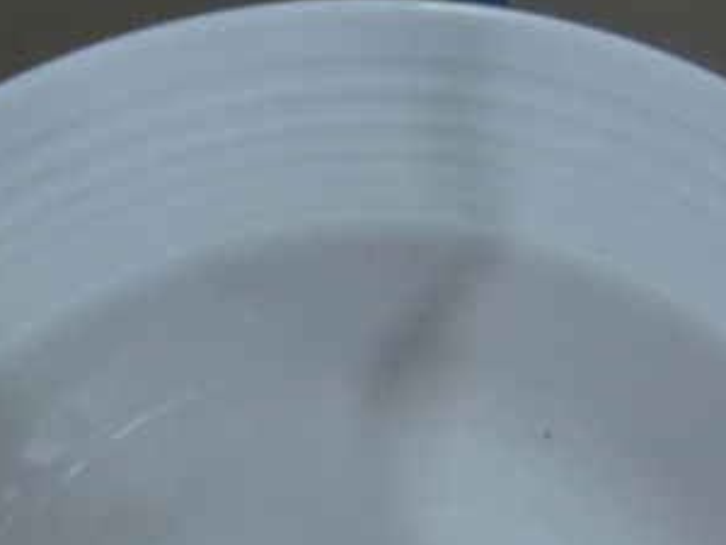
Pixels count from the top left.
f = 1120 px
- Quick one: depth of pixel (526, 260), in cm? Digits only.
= 15.9
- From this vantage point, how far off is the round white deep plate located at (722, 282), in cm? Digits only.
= 16.0
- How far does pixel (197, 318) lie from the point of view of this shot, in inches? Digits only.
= 6.2
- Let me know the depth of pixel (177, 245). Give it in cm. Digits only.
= 15.1
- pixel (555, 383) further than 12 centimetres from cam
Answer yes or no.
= Yes
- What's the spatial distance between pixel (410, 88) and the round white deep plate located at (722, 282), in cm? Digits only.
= 5.1
